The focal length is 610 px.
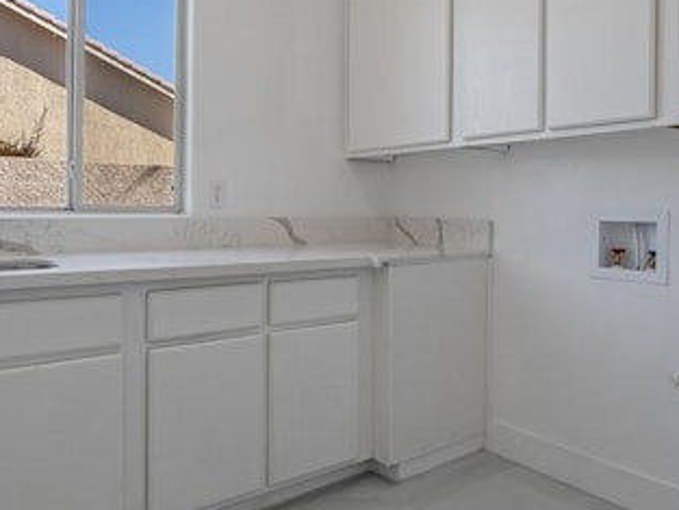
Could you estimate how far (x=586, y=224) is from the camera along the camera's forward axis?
2267mm

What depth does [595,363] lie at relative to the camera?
227 cm

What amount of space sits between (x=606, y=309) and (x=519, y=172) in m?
0.65

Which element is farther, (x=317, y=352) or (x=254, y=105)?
(x=254, y=105)

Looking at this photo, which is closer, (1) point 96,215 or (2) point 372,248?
(1) point 96,215

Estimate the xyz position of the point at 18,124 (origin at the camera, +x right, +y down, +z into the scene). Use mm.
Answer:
(-1202, -497, 2296)

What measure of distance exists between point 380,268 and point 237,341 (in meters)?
0.63

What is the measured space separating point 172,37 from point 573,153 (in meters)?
1.75

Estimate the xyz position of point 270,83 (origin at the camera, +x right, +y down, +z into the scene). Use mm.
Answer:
(-322, -809, 2805)

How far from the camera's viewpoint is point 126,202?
254cm

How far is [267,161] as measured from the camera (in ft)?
9.25

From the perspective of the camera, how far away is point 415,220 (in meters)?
3.03

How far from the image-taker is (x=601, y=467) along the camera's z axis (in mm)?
2265

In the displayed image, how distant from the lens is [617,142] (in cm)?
215

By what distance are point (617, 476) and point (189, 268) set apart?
1.67 metres

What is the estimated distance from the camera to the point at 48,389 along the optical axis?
5.61ft

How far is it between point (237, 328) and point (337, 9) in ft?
5.82

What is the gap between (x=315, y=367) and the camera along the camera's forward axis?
7.35 feet

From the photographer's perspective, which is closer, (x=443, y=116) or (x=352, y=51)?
(x=443, y=116)

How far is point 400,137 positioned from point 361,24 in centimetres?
64

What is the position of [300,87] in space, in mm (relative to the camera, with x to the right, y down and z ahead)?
(-186, -817, 2900)
